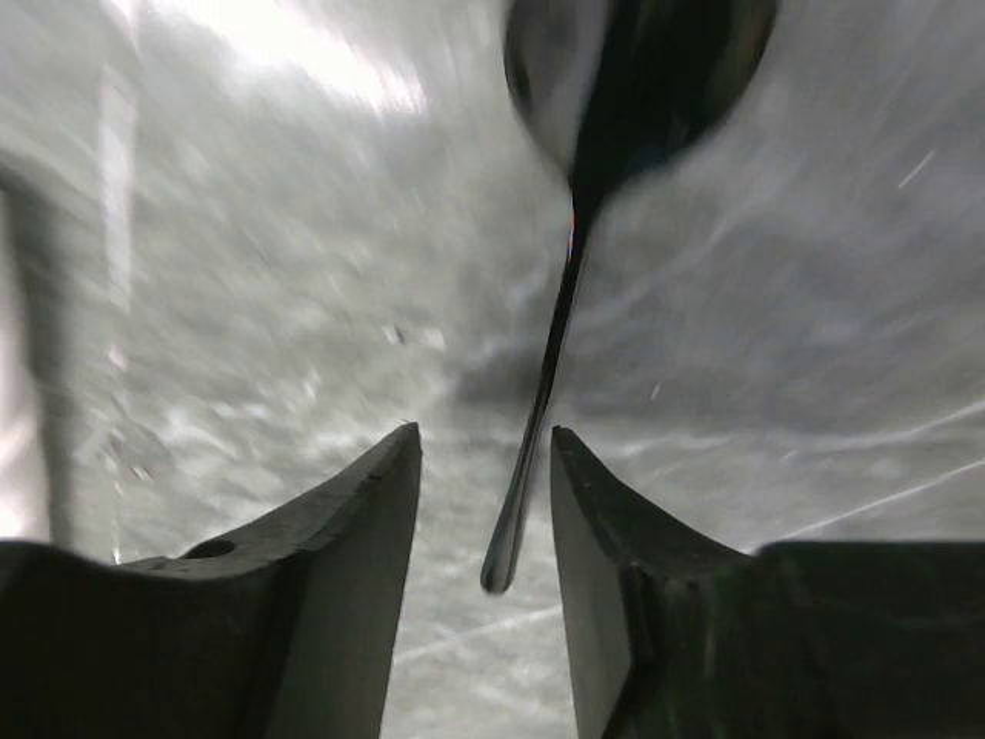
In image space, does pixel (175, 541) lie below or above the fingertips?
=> below
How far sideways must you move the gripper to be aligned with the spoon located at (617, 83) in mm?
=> 25 mm to the right
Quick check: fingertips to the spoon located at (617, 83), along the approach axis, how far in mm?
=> 25 mm
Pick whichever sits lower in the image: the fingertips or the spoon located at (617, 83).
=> the fingertips
